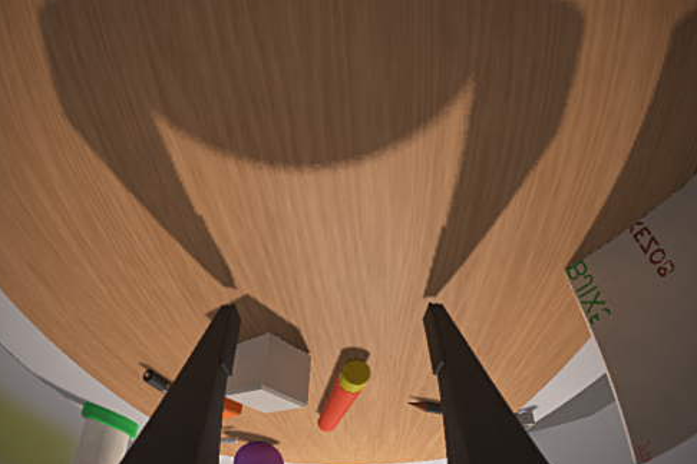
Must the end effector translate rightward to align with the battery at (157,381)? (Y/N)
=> N.
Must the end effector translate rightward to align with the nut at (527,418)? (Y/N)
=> Y.
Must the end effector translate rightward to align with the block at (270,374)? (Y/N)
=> N.
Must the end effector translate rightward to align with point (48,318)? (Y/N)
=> N.
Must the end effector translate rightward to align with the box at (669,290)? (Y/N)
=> Y.
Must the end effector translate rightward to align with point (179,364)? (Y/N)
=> N.
